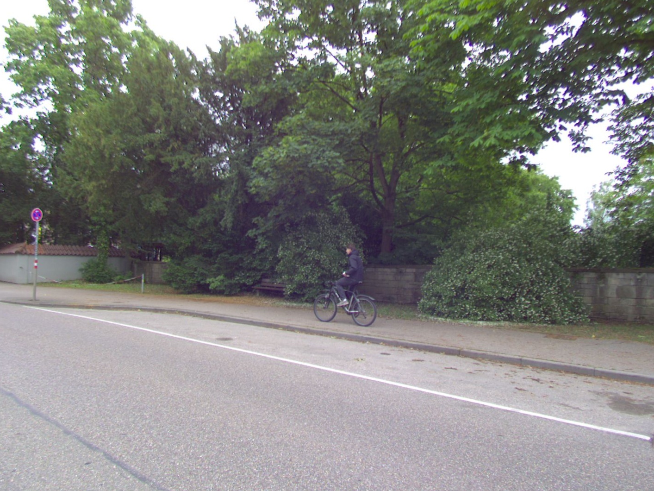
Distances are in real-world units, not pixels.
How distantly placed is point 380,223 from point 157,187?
355 inches

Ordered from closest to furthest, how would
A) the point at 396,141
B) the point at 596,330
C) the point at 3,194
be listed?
the point at 596,330
the point at 396,141
the point at 3,194

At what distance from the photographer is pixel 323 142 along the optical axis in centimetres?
1171

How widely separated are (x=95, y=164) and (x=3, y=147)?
862 cm

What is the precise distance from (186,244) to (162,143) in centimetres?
400

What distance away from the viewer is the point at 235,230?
62.3 feet

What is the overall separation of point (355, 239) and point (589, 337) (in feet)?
32.1

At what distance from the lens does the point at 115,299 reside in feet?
52.4

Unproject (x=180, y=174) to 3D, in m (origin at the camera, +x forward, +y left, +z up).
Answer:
(18.08, 5.85, 2.73)

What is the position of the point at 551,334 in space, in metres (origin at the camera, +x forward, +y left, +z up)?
(10.00, -4.72, -1.81)

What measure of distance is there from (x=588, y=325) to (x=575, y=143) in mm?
4535

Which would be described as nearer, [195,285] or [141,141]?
[141,141]

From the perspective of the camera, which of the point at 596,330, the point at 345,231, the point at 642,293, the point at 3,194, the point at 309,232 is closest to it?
the point at 596,330

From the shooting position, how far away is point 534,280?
11498mm

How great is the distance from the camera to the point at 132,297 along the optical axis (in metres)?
17.3

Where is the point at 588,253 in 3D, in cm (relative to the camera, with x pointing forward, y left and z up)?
(1301, -712, -22)

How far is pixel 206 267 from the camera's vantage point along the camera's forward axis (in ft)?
59.7

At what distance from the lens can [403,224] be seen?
58.9 ft

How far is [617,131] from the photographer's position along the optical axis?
14510 mm

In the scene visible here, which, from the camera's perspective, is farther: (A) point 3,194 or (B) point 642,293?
(A) point 3,194

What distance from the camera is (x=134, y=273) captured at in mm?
26846

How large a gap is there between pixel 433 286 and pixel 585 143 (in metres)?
5.21

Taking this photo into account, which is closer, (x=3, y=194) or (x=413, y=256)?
(x=413, y=256)
